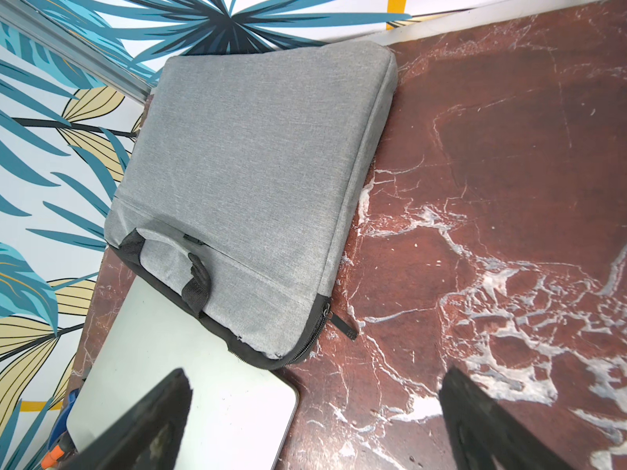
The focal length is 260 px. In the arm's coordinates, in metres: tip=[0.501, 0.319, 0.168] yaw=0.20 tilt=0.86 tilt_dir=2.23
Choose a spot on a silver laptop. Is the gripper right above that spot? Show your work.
Silver laptop: at (230, 407)
Going straight down, the gripper lands at: (395, 345)
Error right in the image ≈ -0.168 m
Error up in the image ≈ -0.065 m
Image right, in the arm's axes = (cos(yaw), sin(yaw)) = (cos(0.20), sin(0.20)) = (0.980, 0.199)
Image up, in the arm's axes = (-sin(yaw), cos(yaw)) = (-0.199, 0.980)
Move = error right × image right + error up × image up = -0.168 × (0.980, 0.199) + (-0.065) × (-0.199, 0.980) = (-0.152, -0.097) m
Target = tip + move = (0.501, 0.319) + (-0.152, -0.097) = (0.349, 0.222) m
Distance to move = √((-0.152)² + (-0.097)²) = 0.180 m
Lined up (within 0.02 m)? 0.180 ≥ 0.02, so no
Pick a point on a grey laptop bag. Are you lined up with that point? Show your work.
Grey laptop bag: at (248, 162)
Going straight down, the gripper lands at: (395, 345)
Error right in the image ≈ -0.142 m
Error up in the image ≈ 0.175 m
Image right, in the arm's axes = (cos(yaw), sin(yaw)) = (cos(0.20), sin(0.20)) = (0.980, 0.199)
Image up, in the arm's axes = (-sin(yaw), cos(yaw)) = (-0.199, 0.980)
Move = error right × image right + error up × image up = -0.142 × (0.980, 0.199) + 0.175 × (-0.199, 0.980) = (-0.174, 0.143) m
Target = tip + move = (0.501, 0.319) + (-0.174, 0.143) = (0.327, 0.462) m
Distance to move = √((-0.174)² + 0.143²) = 0.225 m
Lined up (within 0.02 m)? 0.225 ≥ 0.02, so no
